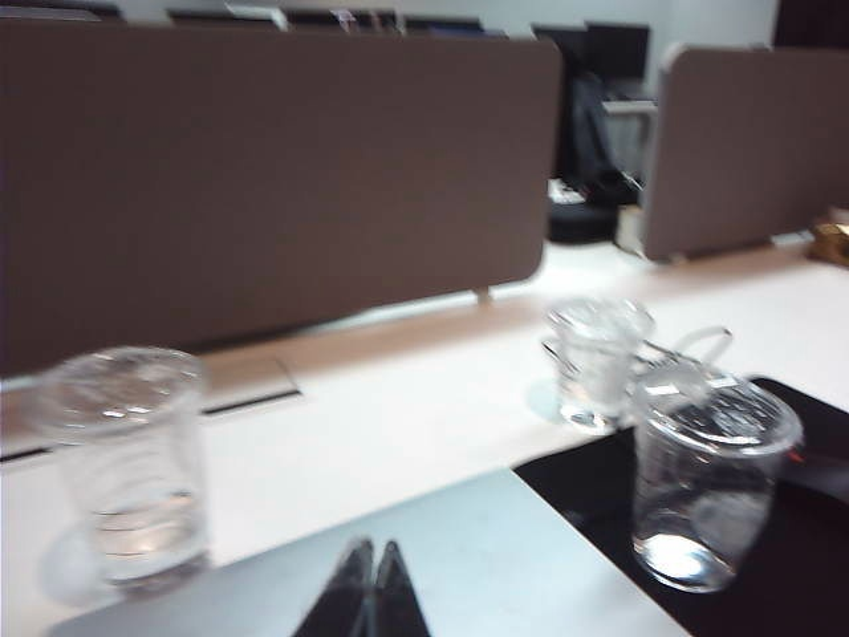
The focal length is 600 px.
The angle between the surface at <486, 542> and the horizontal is 1 degree.
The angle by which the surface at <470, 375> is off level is 0 degrees.
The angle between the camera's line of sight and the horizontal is 23 degrees.
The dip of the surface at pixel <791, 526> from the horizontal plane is 1 degree.
